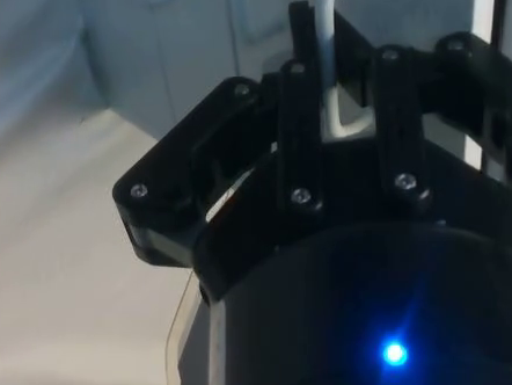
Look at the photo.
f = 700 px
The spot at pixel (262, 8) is 0.20 m above the work surface.
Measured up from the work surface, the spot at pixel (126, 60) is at 0.05 m.
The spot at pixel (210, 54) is 0.15 m above the work surface.
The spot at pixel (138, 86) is 0.05 m above the work surface.
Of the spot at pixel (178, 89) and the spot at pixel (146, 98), the spot at pixel (146, 98) is lower.
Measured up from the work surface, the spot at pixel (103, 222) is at 0.00 m.
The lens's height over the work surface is 0.43 m.
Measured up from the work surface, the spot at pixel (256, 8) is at 0.20 m.
